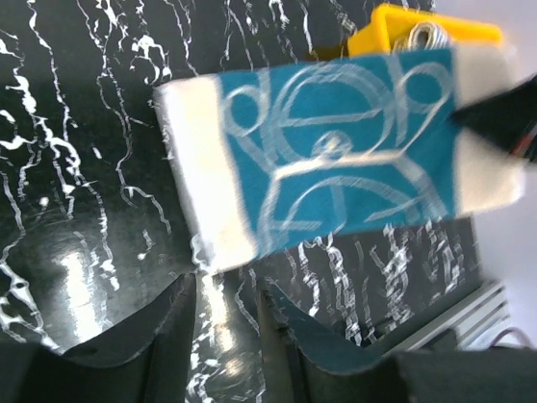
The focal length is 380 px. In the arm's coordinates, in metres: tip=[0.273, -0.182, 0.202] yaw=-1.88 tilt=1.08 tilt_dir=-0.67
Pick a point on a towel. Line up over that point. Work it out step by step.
Towel: at (292, 154)
Where the gripper would land: (97, 276)
Error right in the image ≈ 0.171 m
Error up in the image ≈ 0.124 m
Image right, in the arm's axes = (cos(yaw), sin(yaw)) = (cos(-1.88), sin(-1.88)) = (-0.304, -0.953)
Image up, in the arm's axes = (-sin(yaw), cos(yaw)) = (0.953, -0.304)
Move = error right × image right + error up × image up = 0.171 × (-0.304, -0.953) + 0.124 × (0.953, -0.304) = (0.066, -0.201) m
Goal = tip + move = (0.273, -0.182) + (0.066, -0.201) = (0.339, -0.383) m
Length of the move = √(0.066² + (-0.201)²) = 0.212 m
Already lined up (within 0.02 m)? 0.212 ≥ 0.02, so no
